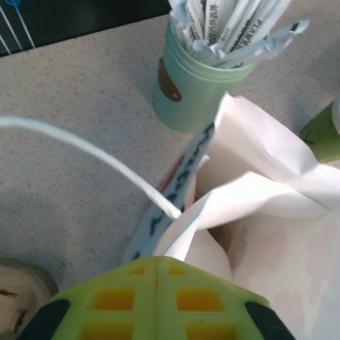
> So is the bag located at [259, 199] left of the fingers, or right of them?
Right.
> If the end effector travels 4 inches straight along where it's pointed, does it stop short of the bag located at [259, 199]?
no
